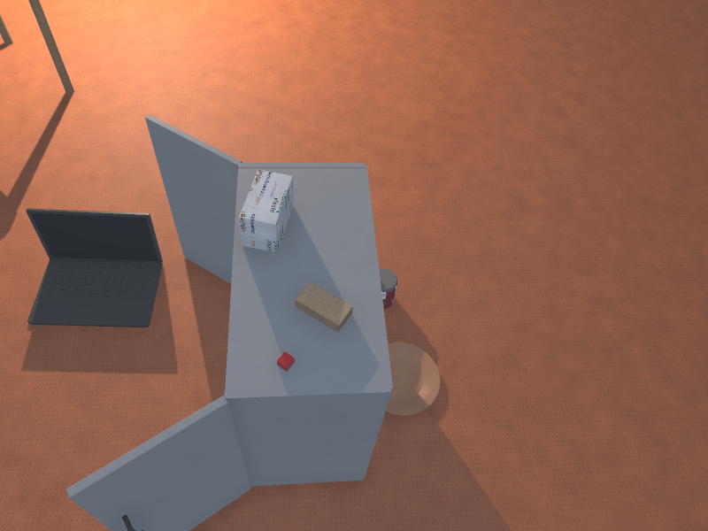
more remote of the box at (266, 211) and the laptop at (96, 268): laptop
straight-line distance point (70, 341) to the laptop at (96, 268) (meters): 0.22
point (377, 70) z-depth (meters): 2.19
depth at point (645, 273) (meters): 1.72
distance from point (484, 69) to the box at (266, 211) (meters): 1.55
